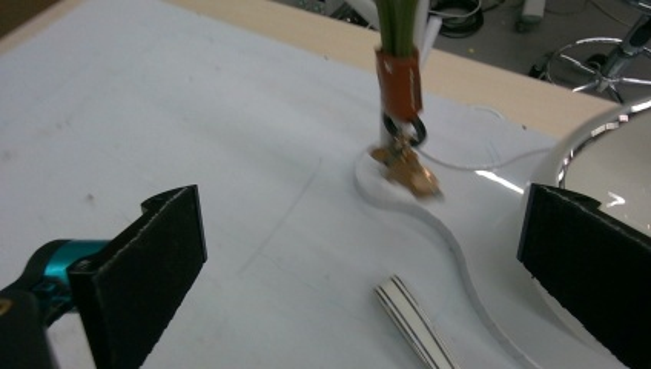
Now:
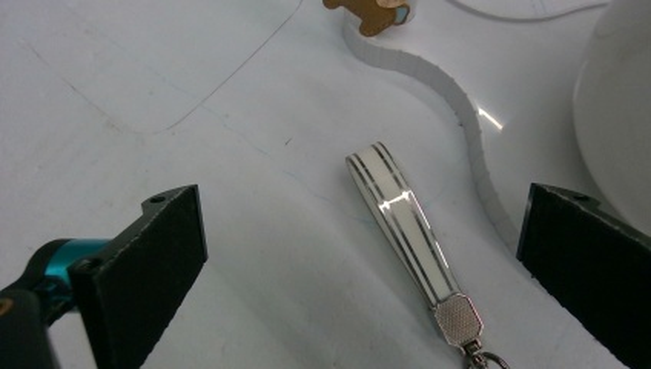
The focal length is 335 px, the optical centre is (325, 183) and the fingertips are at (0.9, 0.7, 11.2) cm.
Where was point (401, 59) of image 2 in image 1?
[401, 201]
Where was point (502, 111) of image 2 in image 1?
[479, 241]
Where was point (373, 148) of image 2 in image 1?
[392, 281]
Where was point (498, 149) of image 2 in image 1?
[480, 272]
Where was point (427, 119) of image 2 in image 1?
[425, 247]
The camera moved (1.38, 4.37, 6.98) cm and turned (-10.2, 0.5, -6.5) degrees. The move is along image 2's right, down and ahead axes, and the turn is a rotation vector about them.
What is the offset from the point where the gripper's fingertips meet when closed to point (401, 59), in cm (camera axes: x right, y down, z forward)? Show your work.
Same point in image 1: (401, 201)
Lens distortion: small
With the camera's turn undone = (401, 201) rotated by (10.2, -0.5, 6.5) degrees = (399, 150)
Shift in y = 150 - 59 = 91 px
Pixels from centre = 150 - 183 = -33 px
Depth = (focal length * move down - pixels from centre * move ahead) / shift = (335 * 4.37 - (-33) * 6.98) / 91 = (1463.95 - (-230.34)) / 91 = 1694.29 / 91 = 18.6 cm
Right of the camera = (x - centre x) * depth / focal length = (401 - 325) * 18.6 / 335 = 4.2 cm
Down from the camera = (y - centre y) * depth / focal length = (59 - 183) * 18.6 / 335 = -6.9 cm
From the fingertips = (right, down, depth) - fingertips = (4.2, -6.9, 18.6) - (0.9, 0.7, 11.2) = (3.3, -7.6, 7.4) cm
Is that point where the fingertips would close? no
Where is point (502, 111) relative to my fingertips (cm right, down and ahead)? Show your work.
Same point in image 1: (479, 241)
Lens distortion: small
With the camera's turn undone = (479, 241) rotated by (10.2, -0.5, 6.5) degrees = (469, 197)
Shift in y = 197 - 111 = 86 px
Pixels from centre = 197 - 183 = 14 px
Depth = (focal length * move down - pixels from centre * move ahead) / shift = (335 * 4.37 - 14 * 6.98) / 86 = (1463.95 - 97.72) / 86 = 1366.23 / 86 = 15.9 cm
Right of the camera ≈ 8.6 cm
Down from the camera ≈ -3.4 cm
From the fingertips = (right, down, depth) - fingertips = (8.6, -3.4, 15.9) - (0.9, 0.7, 11.2) = (7.7, -4.1, 4.7) cm
Is that point where the fingertips would close? no
